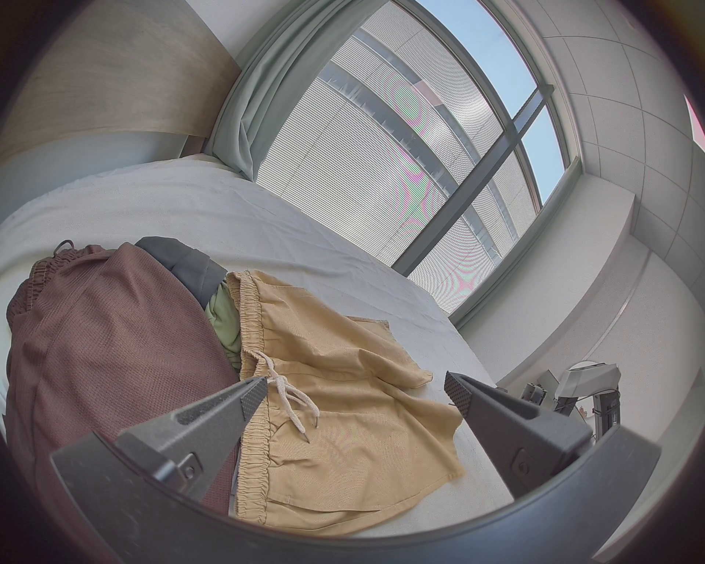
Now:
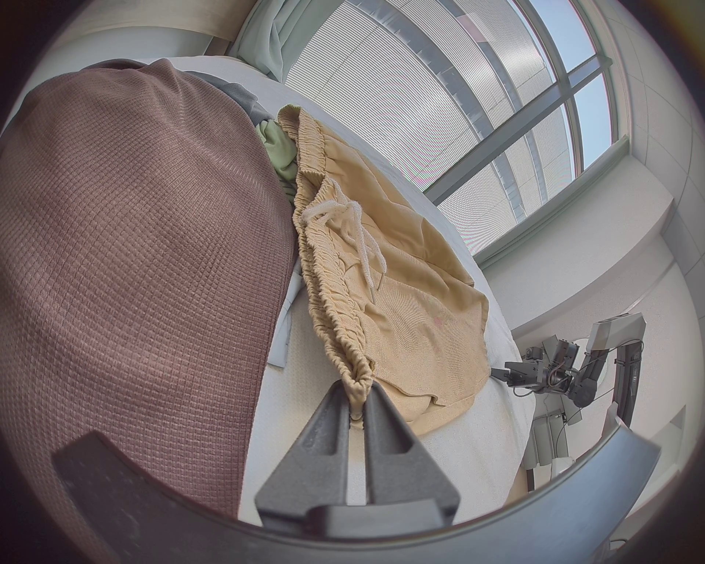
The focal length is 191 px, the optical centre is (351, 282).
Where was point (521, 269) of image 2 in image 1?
[506, 311]
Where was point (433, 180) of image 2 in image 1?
[409, 243]
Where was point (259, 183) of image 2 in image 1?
[213, 372]
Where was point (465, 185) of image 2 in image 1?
[437, 245]
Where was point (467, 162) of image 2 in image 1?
[436, 224]
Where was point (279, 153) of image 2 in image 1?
[227, 329]
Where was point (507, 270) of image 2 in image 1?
[492, 315]
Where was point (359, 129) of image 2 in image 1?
[330, 211]
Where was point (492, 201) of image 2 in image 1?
[466, 254]
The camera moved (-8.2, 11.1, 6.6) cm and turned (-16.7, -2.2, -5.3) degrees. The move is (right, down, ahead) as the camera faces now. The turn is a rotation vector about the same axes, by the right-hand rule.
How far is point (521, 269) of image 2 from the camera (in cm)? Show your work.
Match in image 1: (506, 311)
Lens distortion: too large to triangulate
Depth ≈ 153.1 cm
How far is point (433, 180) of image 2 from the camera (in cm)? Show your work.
Match in image 1: (409, 243)
Lens distortion: too large to triangulate
Depth ≈ 129.3 cm
